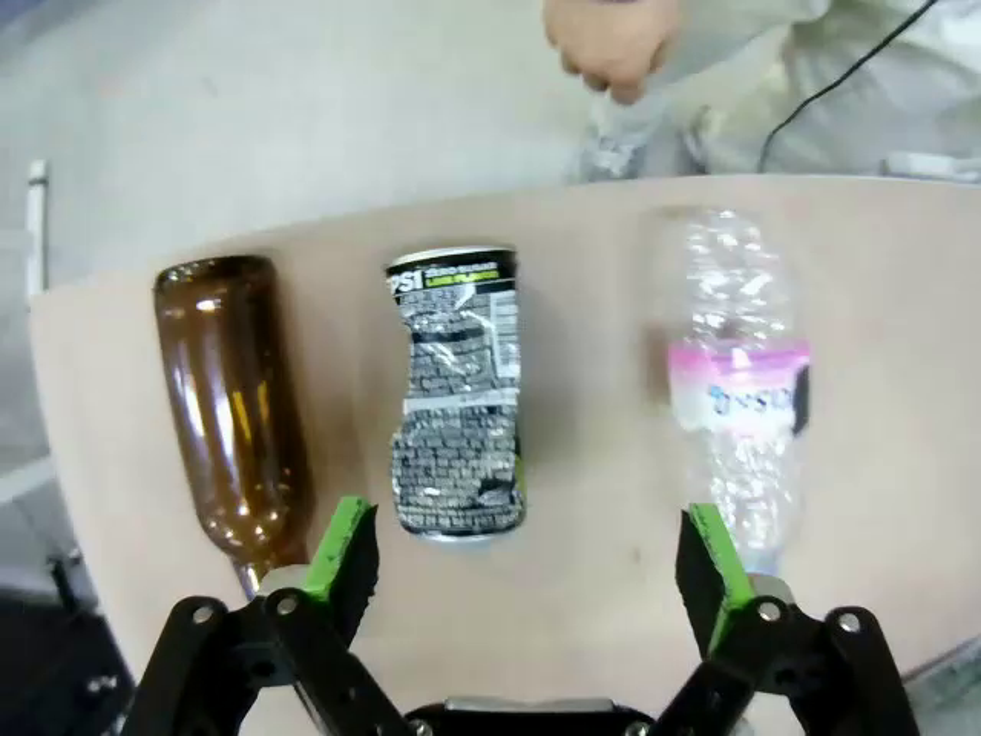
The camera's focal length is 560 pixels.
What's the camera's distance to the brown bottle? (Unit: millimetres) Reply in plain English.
In camera coordinates, the brown bottle has a depth of 195mm.
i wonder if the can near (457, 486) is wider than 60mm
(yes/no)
No
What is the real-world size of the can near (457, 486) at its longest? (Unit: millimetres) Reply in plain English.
The longest measurement of the can near (457, 486) is around 106mm.
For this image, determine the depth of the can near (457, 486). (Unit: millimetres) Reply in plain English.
Along the camera's viewing axis, the can near (457, 486) is 201mm out.
